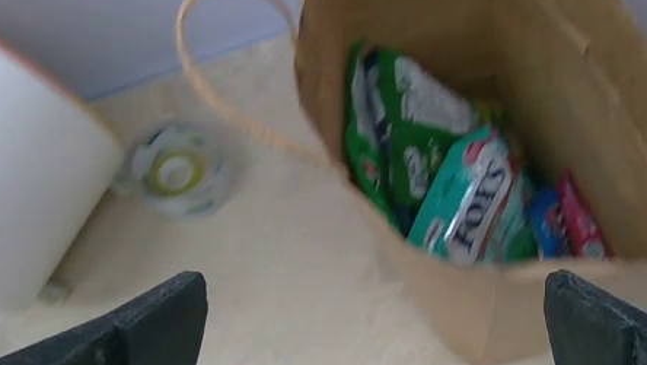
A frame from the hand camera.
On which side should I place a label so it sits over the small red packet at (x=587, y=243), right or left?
right

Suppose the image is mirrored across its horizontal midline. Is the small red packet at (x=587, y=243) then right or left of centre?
right

